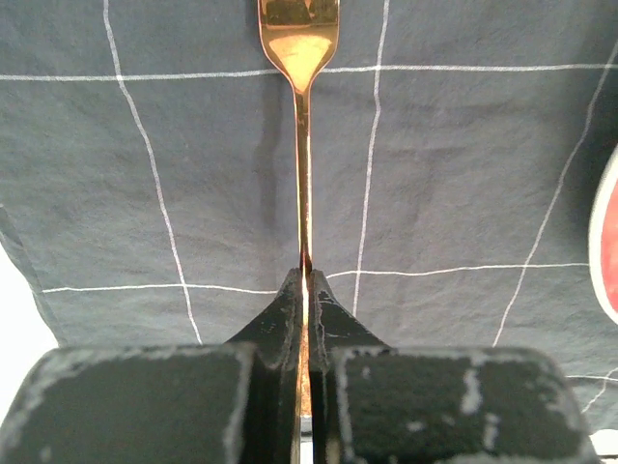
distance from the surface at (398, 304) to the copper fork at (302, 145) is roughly five inches
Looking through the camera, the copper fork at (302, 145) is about five inches away.
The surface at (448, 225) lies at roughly seven inches from the camera.
